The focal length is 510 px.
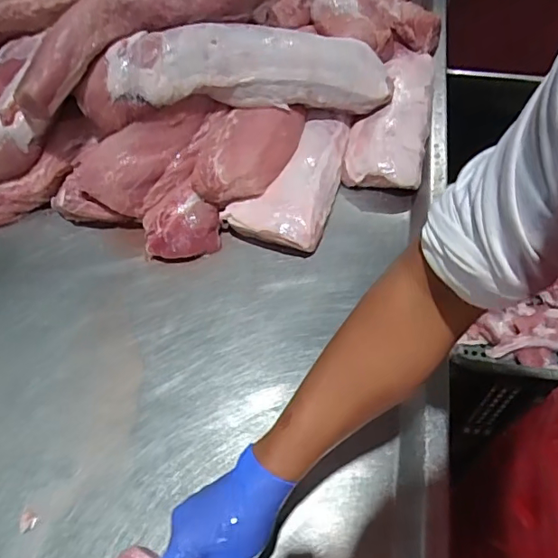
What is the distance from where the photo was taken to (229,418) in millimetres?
601

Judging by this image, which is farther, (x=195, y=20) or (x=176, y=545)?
(x=195, y=20)

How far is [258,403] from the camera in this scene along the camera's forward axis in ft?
2.00

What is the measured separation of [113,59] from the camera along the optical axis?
66.6cm

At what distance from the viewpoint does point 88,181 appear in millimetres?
723

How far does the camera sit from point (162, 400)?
2.027 ft

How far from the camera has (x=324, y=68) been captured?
2.439 ft

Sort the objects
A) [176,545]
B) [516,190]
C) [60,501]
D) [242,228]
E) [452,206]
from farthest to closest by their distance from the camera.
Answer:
1. [242,228]
2. [60,501]
3. [176,545]
4. [452,206]
5. [516,190]

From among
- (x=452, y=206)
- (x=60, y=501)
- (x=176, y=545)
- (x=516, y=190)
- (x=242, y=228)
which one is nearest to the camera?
(x=516, y=190)

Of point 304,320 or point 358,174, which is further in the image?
point 358,174

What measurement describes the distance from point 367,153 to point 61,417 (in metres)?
0.55

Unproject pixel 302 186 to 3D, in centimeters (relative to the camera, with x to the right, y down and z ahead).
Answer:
(3.5, -13.6, 74.9)

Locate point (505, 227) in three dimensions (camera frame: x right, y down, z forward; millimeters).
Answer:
(143, -33, 322)

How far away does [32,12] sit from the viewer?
0.79 metres

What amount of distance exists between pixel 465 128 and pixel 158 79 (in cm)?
82.8

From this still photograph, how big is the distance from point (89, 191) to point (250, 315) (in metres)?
0.29

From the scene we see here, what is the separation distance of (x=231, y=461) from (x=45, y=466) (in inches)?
8.30

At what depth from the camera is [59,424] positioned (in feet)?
1.98

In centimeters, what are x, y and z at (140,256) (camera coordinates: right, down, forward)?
(-20.2, -3.2, 74.4)

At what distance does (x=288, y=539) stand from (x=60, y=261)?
1.652ft

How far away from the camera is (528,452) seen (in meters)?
0.40

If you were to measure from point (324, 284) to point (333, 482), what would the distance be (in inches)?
10.19

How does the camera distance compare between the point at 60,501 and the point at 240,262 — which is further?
the point at 240,262
